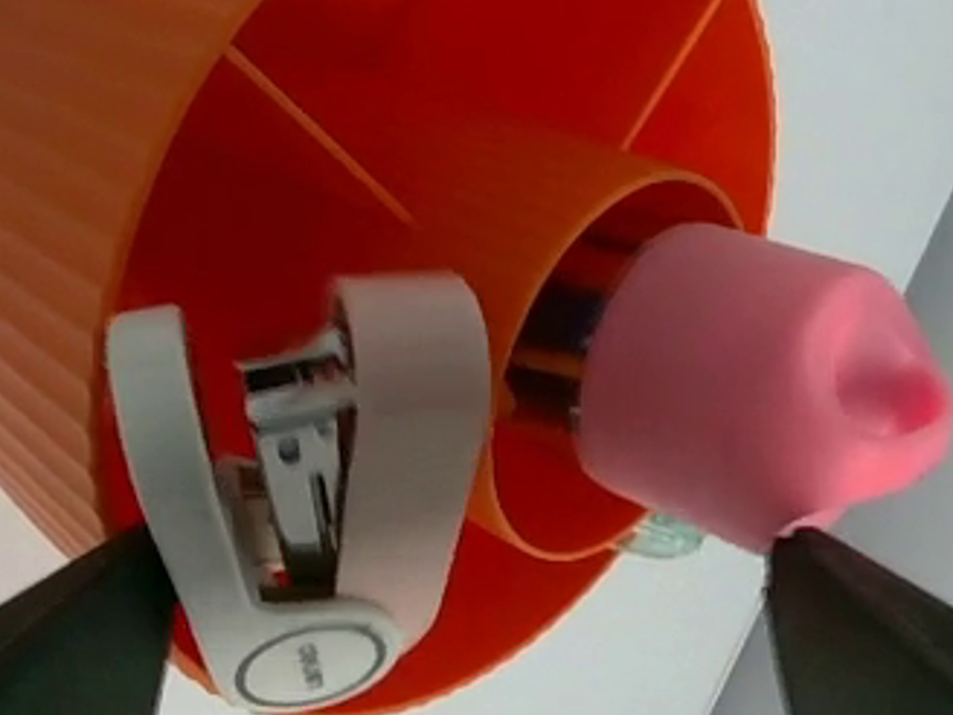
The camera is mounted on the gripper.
To move the view from the mini stapler seen at 303,504 over to the pink cylinder seen at 756,388, should the frame pan left or right?
right
A person stands in front of the camera, facing it. Which of their hands, right or left, is farther from the round orange organiser seen at 59,108?
left
If the arm picks up the mini stapler seen at 303,504 and sets it down on the pink cylinder seen at 756,388, is its sideways motion in the image leftward?
no
Starting a slow downward pan at the top of the picture, which would a viewer see before the other: the pink cylinder seen at 756,388 or the mini stapler seen at 303,504?
the pink cylinder
